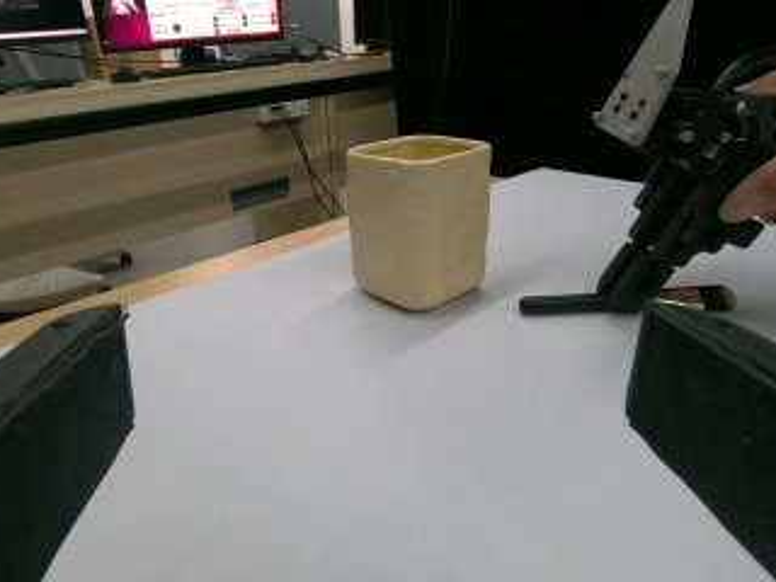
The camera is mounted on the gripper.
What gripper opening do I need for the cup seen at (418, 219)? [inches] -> 3.9 in
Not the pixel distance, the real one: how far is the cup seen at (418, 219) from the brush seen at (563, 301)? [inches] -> 4.7 in
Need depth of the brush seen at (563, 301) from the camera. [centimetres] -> 36.2 cm
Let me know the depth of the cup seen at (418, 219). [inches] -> 13.4 in
